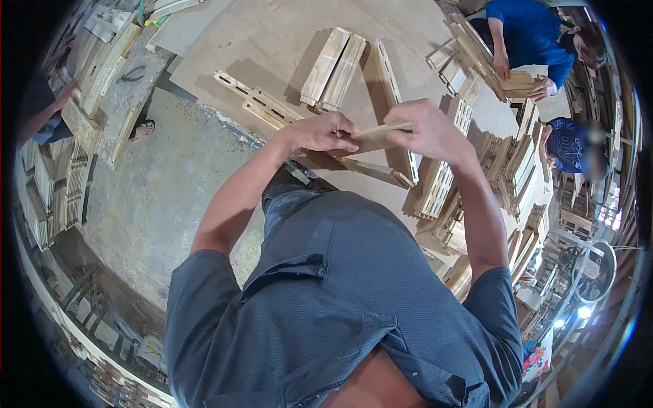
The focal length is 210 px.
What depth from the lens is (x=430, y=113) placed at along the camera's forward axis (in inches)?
9.56

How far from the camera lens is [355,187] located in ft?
1.889

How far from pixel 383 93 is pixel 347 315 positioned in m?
0.543

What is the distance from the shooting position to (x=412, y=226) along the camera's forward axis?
0.657 meters

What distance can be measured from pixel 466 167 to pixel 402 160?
1.159 ft

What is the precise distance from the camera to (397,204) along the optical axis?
2.076ft

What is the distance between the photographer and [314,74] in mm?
438

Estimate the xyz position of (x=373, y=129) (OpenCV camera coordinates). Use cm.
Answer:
(7.1, -11.9, 34.2)

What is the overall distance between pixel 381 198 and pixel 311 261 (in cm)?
42.6

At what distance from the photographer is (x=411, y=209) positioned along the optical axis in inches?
25.39

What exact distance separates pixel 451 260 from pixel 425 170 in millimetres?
454

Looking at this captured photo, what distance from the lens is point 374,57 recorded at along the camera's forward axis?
1.609ft

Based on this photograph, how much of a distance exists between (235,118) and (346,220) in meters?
0.384

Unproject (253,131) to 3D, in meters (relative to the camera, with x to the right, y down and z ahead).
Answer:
(-0.195, -0.167, 0.471)

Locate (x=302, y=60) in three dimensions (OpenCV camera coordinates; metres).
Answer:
(-0.075, -0.352, 0.445)

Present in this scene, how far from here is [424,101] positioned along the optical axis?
250mm

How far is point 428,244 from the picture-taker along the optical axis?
2.322 ft
